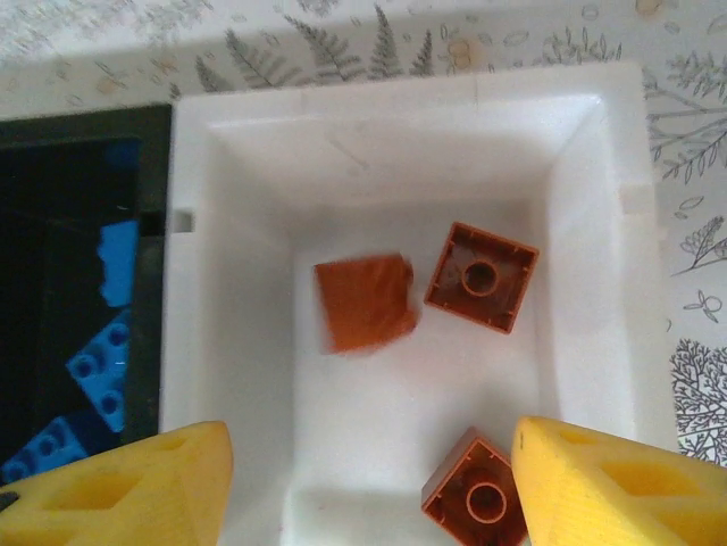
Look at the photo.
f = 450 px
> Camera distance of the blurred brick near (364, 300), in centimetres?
~15.2cm
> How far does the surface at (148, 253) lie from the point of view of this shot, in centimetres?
~11.8cm
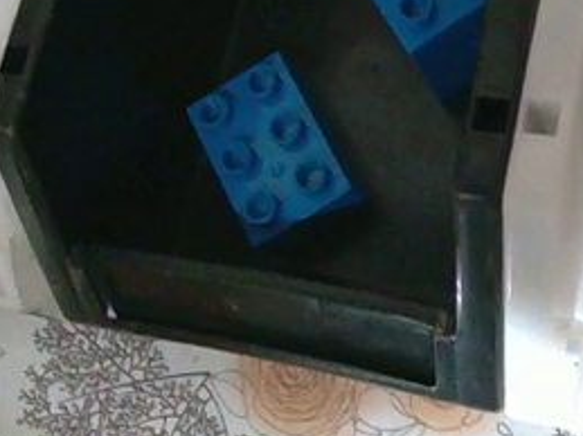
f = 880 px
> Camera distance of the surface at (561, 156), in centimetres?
~15.8cm
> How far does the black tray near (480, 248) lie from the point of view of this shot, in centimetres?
~16.9cm
